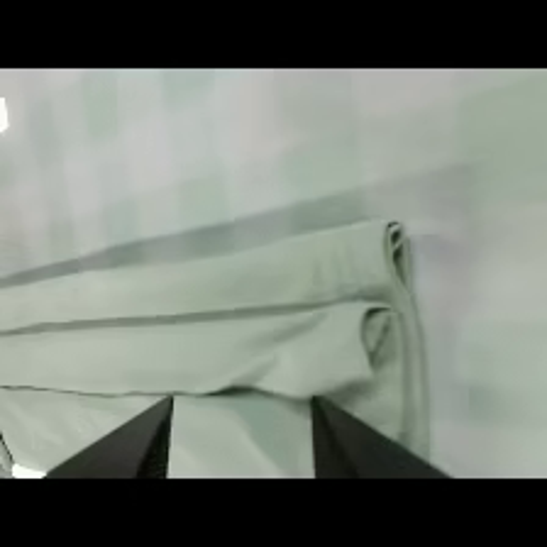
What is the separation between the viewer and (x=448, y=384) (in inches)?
8.85

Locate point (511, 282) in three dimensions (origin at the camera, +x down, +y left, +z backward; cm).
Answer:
(-0.8, -9.8, -20.0)

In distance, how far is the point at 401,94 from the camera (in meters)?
0.213

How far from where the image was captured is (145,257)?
0.348 m

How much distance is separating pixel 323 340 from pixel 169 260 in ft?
0.386

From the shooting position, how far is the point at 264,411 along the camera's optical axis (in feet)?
0.957

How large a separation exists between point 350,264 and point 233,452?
13.3 cm

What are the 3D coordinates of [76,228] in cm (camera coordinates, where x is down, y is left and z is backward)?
(-5.4, 11.4, -39.6)

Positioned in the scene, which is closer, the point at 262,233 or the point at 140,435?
the point at 140,435

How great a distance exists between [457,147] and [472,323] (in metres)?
0.065

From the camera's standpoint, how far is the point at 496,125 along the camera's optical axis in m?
0.192

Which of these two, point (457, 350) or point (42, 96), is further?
point (42, 96)

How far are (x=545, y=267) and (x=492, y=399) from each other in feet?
0.178

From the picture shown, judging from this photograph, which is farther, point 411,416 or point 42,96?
point 42,96

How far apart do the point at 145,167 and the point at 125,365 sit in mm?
128

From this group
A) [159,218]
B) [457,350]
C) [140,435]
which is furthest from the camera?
[159,218]

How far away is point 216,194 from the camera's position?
0.967ft

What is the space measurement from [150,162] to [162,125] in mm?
24

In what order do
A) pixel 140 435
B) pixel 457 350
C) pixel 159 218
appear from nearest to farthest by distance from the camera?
pixel 140 435
pixel 457 350
pixel 159 218

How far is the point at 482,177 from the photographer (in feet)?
0.651

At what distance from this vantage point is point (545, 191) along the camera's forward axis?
18.6cm

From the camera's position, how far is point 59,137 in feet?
1.278

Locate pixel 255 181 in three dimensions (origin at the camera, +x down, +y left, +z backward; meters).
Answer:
(-0.060, -0.009, -0.274)
